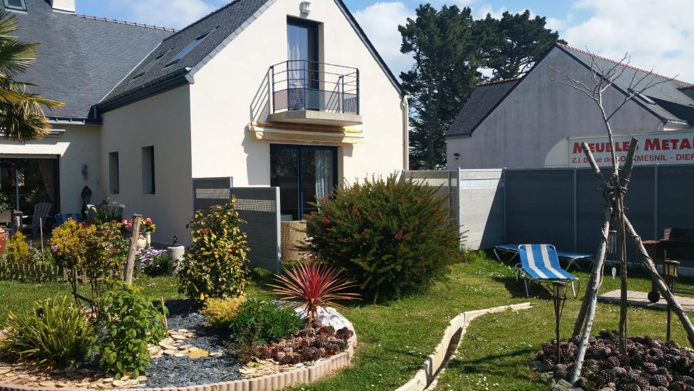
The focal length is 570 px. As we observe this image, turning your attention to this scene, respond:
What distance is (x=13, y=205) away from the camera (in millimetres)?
17953

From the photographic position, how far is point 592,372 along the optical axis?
5.62 metres

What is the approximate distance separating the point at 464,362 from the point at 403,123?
12583mm

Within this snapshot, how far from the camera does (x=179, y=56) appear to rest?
1648 cm

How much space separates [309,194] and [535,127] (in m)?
12.6

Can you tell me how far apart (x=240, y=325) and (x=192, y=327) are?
971 millimetres

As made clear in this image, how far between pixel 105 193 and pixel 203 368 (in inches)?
551

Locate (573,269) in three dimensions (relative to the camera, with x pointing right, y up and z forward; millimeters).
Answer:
(5271, -1725, 13164)

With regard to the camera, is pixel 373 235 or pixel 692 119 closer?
pixel 373 235

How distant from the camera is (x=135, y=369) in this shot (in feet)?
18.0

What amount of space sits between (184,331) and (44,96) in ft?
43.7

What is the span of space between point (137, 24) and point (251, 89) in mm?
9952

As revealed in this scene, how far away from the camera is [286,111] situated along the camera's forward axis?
48.1 feet

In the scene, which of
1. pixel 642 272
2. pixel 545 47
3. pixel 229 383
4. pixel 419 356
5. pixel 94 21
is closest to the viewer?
pixel 229 383

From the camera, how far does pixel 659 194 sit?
41.3ft

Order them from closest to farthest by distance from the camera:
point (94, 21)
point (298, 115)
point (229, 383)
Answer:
point (229, 383)
point (298, 115)
point (94, 21)

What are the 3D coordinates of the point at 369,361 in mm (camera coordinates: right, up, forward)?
(259, -1889, 6453)

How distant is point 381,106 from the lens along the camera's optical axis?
17.8m

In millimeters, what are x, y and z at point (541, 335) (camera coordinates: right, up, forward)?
(2597, -1865, 7547)

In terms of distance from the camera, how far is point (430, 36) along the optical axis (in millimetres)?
47250

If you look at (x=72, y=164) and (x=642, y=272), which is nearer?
(x=642, y=272)

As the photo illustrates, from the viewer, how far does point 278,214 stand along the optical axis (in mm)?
11055

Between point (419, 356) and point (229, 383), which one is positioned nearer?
point (229, 383)
